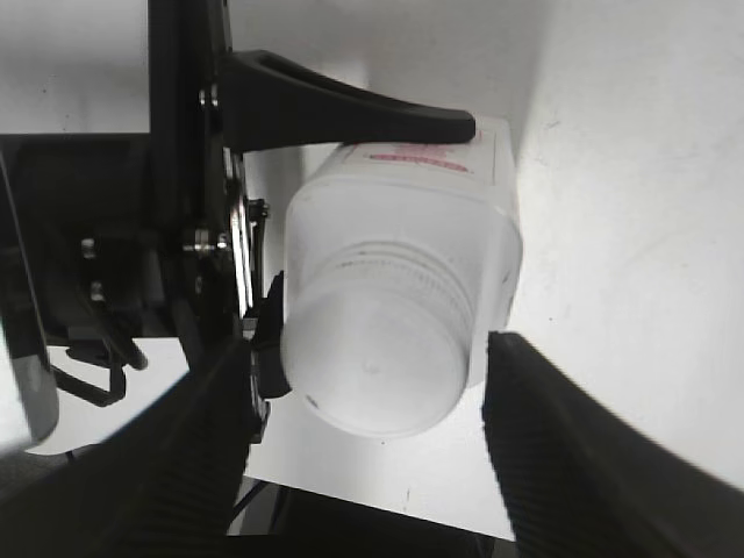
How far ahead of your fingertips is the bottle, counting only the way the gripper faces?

2.1 cm

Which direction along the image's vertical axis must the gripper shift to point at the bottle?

Up

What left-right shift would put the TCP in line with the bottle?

Right 0.9 cm

